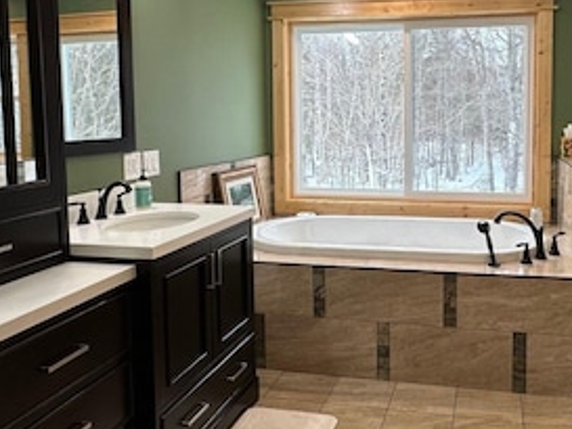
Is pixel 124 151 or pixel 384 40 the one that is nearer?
pixel 124 151

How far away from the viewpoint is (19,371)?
1527 millimetres

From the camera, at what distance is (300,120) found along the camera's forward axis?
13.5ft

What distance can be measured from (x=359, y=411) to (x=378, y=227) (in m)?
1.51

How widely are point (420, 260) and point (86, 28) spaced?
6.24ft

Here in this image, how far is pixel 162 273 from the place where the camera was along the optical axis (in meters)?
1.94

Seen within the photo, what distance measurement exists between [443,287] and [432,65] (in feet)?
5.91

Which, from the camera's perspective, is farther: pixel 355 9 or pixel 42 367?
pixel 355 9

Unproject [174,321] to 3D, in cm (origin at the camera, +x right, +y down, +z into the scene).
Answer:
(-35, 35, 204)

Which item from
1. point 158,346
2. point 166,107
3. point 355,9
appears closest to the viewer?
point 158,346

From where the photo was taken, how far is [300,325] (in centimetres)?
296

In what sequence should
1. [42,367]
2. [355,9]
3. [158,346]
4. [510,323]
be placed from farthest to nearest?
[355,9] > [510,323] > [158,346] > [42,367]

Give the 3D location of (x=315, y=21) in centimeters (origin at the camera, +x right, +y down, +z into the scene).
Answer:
(24, -143, 387)

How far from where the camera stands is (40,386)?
62.7 inches

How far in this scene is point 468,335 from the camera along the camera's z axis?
8.60 feet

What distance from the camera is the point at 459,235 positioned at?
358cm

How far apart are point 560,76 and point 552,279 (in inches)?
64.4

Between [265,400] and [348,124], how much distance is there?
208 cm

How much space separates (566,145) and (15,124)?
304 centimetres

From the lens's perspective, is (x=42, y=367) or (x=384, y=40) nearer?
(x=42, y=367)

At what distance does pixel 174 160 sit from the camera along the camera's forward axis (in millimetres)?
3115

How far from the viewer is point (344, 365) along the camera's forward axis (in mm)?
2891

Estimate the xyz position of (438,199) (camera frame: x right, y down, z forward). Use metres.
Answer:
(1.13, -0.12, 3.81)
